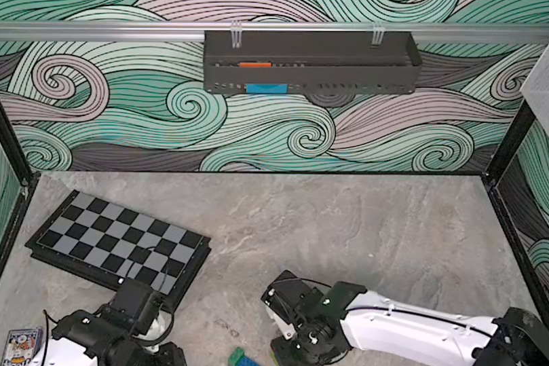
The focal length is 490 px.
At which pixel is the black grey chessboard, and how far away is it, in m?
(130, 252), 1.033 m
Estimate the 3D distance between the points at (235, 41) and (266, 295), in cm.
51.6
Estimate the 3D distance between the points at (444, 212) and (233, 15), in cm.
65.5
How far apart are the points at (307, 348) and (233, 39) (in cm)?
59.7
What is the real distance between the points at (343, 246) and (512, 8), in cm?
57.4
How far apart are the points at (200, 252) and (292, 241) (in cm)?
21.2
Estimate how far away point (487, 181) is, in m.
1.244
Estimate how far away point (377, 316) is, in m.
0.591
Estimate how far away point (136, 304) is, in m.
0.656
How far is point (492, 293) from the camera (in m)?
1.017
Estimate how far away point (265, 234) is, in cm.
111.7
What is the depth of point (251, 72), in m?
0.897
